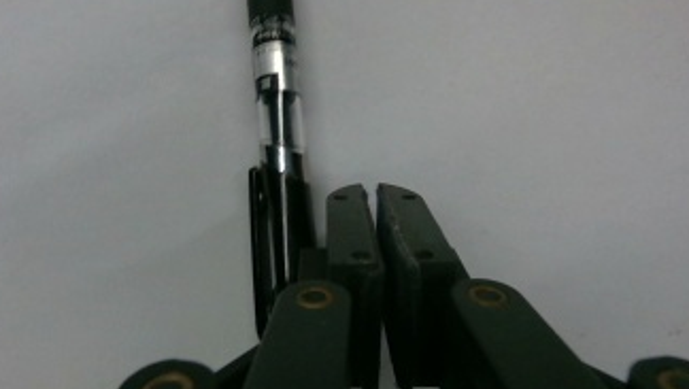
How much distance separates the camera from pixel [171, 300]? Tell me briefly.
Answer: The camera is 0.110 m from pixel [171, 300].
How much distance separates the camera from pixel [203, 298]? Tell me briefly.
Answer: The camera is 0.111 m from pixel [203, 298].
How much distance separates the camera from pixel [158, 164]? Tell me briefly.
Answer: The camera is 0.117 m from pixel [158, 164].
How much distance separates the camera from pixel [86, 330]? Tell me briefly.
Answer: The camera is 0.108 m from pixel [86, 330].
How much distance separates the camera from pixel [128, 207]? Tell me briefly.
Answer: The camera is 0.114 m from pixel [128, 207].
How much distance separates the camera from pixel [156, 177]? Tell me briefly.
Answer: The camera is 0.116 m from pixel [156, 177].
